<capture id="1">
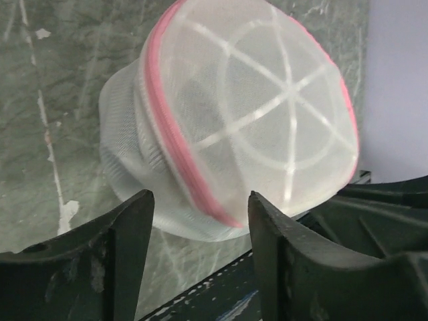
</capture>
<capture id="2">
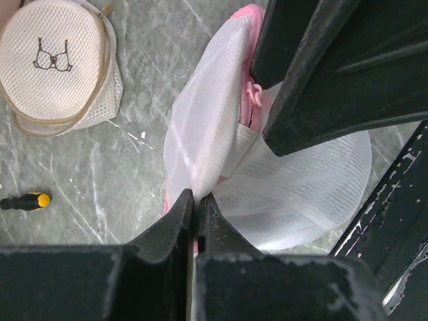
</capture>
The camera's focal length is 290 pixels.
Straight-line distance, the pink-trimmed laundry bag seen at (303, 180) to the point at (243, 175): 4.5 centimeters.
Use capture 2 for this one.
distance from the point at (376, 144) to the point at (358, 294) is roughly 29.7 centimeters
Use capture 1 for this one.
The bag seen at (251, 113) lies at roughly 15.7 centimeters from the camera.
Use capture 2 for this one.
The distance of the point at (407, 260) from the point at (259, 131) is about 25.2 centimeters.
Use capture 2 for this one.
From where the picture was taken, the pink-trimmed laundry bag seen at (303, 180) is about 17.2 centimeters away.
